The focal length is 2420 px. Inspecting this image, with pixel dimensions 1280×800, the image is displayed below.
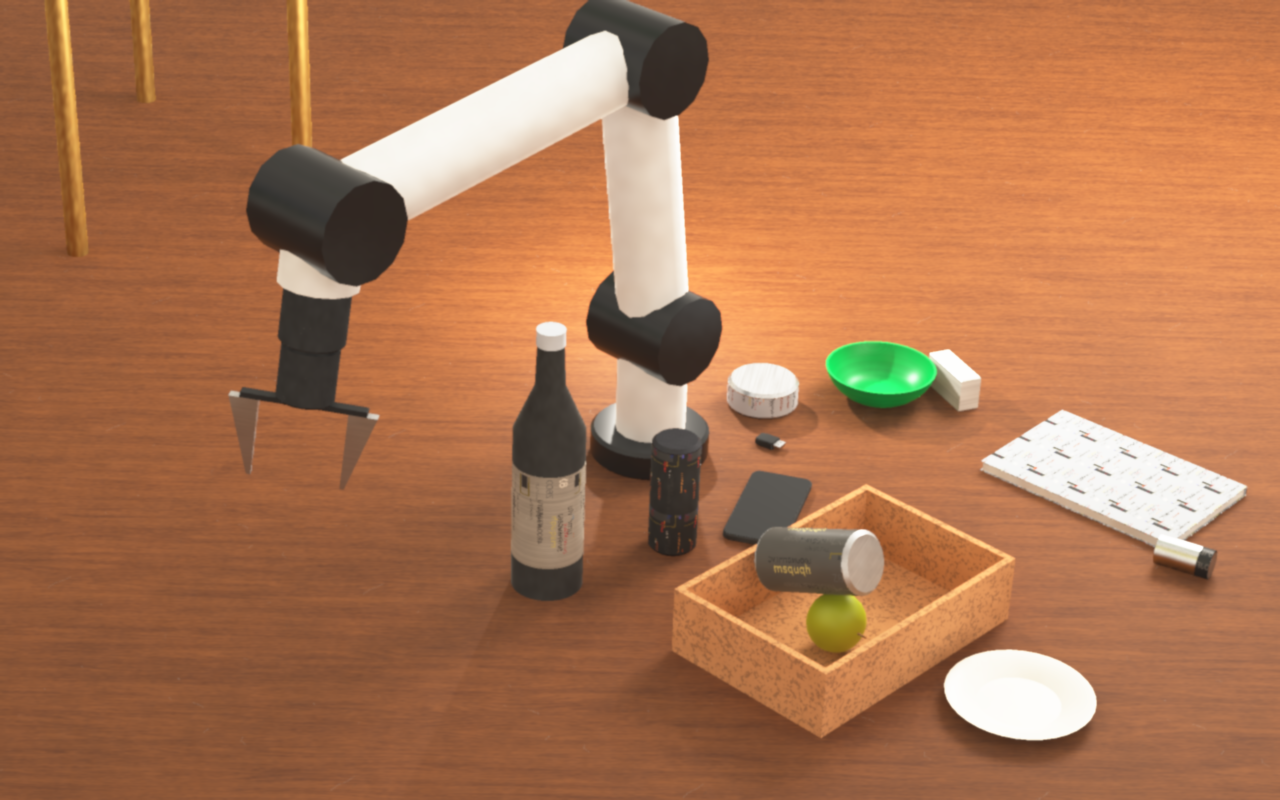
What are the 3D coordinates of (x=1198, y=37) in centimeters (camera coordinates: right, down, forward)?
(94.2, -61.1, 407.9)

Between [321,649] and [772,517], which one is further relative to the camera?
[772,517]

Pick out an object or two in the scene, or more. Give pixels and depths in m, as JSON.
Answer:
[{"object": "book", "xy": [1113, 479], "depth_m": 2.765}, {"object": "can", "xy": [819, 561], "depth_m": 2.407}]

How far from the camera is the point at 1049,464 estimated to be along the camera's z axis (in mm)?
2789

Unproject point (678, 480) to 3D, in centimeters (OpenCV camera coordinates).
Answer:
(4.1, 8.5, 256.3)

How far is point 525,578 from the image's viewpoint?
8.285 feet

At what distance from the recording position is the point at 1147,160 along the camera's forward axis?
3610 mm

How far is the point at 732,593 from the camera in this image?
2.489 m

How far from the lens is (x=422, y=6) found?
4.083 m

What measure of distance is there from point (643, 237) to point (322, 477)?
463 mm

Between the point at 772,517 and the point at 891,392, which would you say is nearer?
the point at 772,517

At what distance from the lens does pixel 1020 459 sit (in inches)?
110.12

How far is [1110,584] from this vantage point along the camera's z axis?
2595 millimetres

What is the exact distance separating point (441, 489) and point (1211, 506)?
34.09 inches

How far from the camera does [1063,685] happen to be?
2.413 m

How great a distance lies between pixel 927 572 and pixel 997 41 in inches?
65.76

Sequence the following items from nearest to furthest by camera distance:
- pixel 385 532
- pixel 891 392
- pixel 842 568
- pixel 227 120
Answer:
pixel 842 568 < pixel 385 532 < pixel 891 392 < pixel 227 120

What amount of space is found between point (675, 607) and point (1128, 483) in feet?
2.049
